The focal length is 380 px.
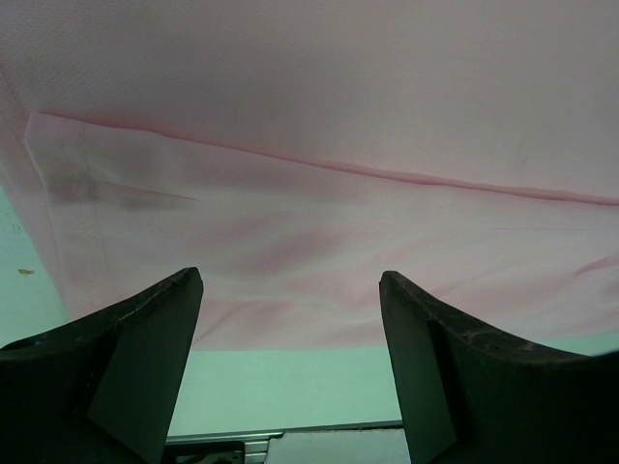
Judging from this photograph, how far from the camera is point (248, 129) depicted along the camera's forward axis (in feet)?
0.514

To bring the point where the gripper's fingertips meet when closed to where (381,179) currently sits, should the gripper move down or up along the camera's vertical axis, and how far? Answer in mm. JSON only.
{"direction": "up", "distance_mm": 44}

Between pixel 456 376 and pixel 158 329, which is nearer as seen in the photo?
pixel 456 376

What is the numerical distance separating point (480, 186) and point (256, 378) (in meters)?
0.206

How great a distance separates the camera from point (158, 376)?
0.110 m

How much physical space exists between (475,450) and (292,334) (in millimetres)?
187

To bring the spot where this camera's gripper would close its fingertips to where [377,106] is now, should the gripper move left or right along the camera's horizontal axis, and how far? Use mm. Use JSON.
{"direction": "right", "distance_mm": 37}

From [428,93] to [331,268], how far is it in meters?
0.104

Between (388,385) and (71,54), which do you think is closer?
(71,54)

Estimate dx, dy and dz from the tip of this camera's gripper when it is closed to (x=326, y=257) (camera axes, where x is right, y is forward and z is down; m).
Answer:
(0.019, 0.060, -0.005)

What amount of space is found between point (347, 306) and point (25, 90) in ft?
0.634

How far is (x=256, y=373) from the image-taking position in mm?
281

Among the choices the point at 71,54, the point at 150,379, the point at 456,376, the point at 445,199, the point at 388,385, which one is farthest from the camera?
the point at 388,385

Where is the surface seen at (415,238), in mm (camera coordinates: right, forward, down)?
(62, 208, 1)

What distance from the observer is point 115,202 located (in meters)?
0.168

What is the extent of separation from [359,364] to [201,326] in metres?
0.129

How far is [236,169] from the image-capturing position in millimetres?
167

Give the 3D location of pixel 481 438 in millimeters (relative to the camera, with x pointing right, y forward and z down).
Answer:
(33, 69, 37)

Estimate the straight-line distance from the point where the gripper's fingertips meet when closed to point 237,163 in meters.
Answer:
0.056

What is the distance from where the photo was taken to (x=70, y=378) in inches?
2.72

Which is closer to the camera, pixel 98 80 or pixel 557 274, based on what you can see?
pixel 98 80

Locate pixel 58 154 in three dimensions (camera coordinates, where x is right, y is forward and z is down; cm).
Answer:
(-9.8, 15.2, -3.3)

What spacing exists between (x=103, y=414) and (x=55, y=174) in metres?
0.117

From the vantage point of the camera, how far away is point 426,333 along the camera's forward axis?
0.308 ft

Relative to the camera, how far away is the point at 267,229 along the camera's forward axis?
0.191 metres

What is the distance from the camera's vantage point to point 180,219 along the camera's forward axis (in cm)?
18.0

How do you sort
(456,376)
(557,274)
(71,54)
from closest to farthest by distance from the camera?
(456,376), (71,54), (557,274)
